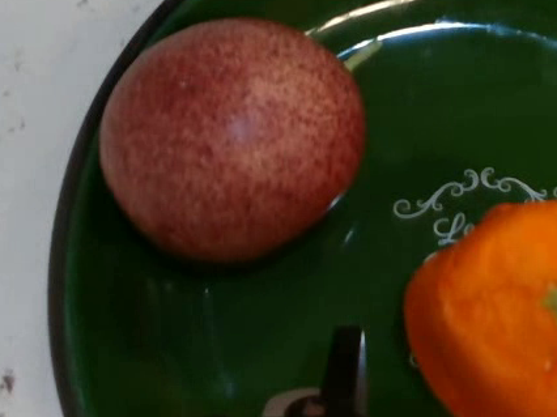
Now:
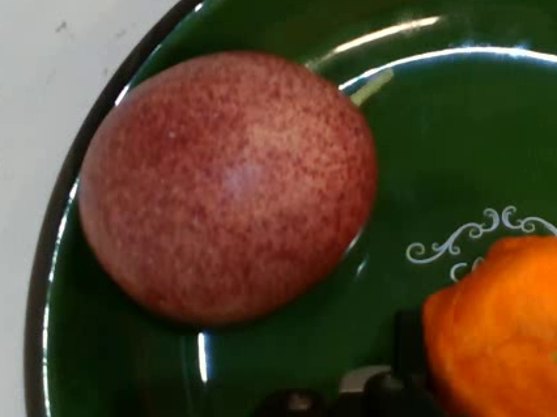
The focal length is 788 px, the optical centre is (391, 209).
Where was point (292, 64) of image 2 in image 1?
[290, 29]
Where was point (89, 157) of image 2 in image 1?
[109, 106]
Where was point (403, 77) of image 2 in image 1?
[392, 48]
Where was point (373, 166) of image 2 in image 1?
[361, 121]
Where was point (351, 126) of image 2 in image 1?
[341, 83]
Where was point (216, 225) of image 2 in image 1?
[221, 164]
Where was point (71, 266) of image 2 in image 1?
[89, 209]
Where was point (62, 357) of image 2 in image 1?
[80, 291]
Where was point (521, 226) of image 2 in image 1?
[498, 186]
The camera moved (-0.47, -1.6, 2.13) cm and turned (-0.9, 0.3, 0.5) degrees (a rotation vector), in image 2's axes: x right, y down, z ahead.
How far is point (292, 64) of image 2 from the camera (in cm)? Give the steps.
In image 1: (290, 29)
Lens distortion: small
Without the rotation = (290, 29) rotated by (0.9, -0.3, -0.5) degrees = (284, 17)
Shift in y = 17 − 64 = -47 px
Pixels from centre = 17 − 209 = -192 px
Depth = (focal length × move down − pixels from centre × move ahead) / shift = (788 × (-1.6) − (-192) × 2.13) / (-47) = (-1260.8 − (-408.96)) / (-47) = -851.84 / (-47) = 18.1 cm
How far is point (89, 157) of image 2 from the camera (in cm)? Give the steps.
In image 1: (109, 106)
Lens distortion: small
Without the rotation = (109, 106) rotated by (0.9, -0.3, -0.5) degrees = (103, 96)
Shift in y = 96 − 157 = -61 px
Pixels from centre = 96 − 209 = -113 px
Depth = (focal length × move down − pixels from centre × move ahead) / shift = (788 × (-1.6) − (-113) × 2.13) / (-61) = (-1260.8 − (-240.69)) / (-61) = -1020.11 / (-61) = 16.7 cm
